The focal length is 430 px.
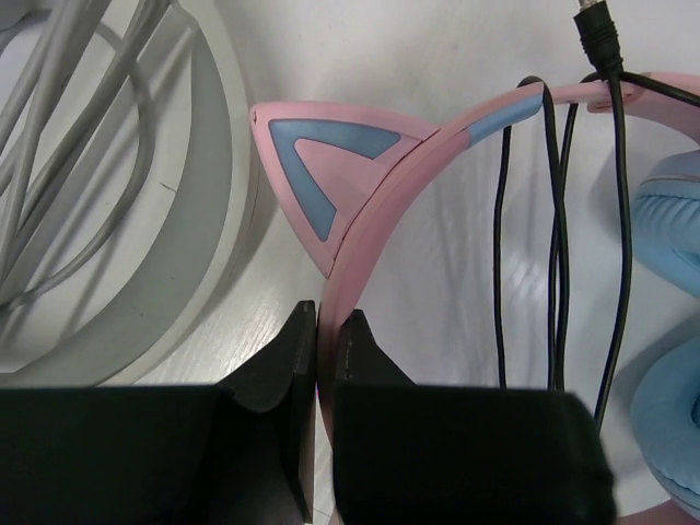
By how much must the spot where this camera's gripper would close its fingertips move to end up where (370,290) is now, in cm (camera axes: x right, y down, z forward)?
(1.5, -0.6, 3.7)

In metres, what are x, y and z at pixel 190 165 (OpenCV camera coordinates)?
(-0.054, -0.034, 0.146)

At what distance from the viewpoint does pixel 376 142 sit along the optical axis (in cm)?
12.0

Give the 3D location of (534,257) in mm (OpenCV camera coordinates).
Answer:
(81, -4, 189)

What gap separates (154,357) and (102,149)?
9.3 cm

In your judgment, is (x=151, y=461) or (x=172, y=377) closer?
(x=151, y=461)

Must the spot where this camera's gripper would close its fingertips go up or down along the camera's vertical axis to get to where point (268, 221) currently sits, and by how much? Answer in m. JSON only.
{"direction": "up", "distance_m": 0.036}

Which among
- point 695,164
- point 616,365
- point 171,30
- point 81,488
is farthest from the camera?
point 616,365

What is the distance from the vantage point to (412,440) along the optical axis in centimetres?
3.1

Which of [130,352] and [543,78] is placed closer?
[130,352]

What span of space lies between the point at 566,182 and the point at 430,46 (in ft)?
0.274

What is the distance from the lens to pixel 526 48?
0.184 metres

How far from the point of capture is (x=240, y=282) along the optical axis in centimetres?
18.4

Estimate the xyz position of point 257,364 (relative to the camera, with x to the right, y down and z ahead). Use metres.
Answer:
(-0.020, 0.021, 0.092)

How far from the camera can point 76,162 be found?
0.170 meters

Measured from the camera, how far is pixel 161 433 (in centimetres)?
3.2

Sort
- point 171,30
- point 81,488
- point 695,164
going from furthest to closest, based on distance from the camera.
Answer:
1. point 171,30
2. point 695,164
3. point 81,488

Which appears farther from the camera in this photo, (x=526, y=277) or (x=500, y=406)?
(x=526, y=277)

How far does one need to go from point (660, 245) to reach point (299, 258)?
13.4cm

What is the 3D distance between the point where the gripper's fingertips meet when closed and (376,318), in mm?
42

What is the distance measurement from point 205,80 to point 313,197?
0.059 m

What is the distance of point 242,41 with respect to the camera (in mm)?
179

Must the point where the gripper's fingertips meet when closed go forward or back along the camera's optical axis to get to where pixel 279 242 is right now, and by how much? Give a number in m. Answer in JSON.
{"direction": "forward", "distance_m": 0.034}

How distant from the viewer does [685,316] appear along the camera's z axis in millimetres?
193

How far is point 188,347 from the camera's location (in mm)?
184

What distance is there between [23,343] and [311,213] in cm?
14.9

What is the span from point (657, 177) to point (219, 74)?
149mm
